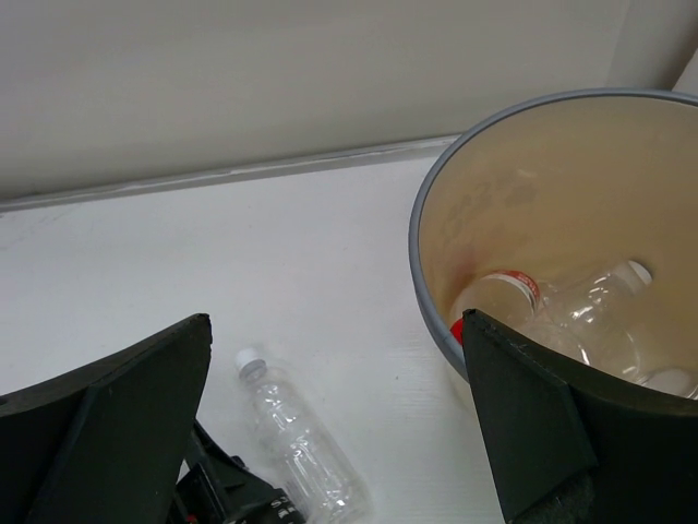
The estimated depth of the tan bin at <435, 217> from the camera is 0.32 meters.
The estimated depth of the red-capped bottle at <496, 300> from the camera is 0.37 meters.
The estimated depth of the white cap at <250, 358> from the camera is 0.49 meters.
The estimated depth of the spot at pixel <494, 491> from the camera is 0.41 meters.
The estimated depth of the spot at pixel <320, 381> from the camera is 0.50 meters.
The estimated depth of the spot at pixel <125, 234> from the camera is 0.70 meters.
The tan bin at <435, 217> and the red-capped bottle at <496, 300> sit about 0.11 meters from each other.
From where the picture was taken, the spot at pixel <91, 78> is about 0.60 meters away.
